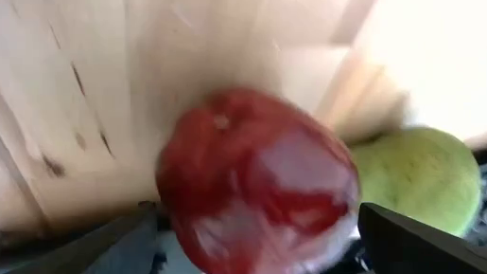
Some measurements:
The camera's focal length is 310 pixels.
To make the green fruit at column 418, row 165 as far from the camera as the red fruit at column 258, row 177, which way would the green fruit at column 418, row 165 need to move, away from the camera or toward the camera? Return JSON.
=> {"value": "toward the camera"}
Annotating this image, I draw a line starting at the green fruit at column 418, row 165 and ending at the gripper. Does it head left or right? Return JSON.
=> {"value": "left"}
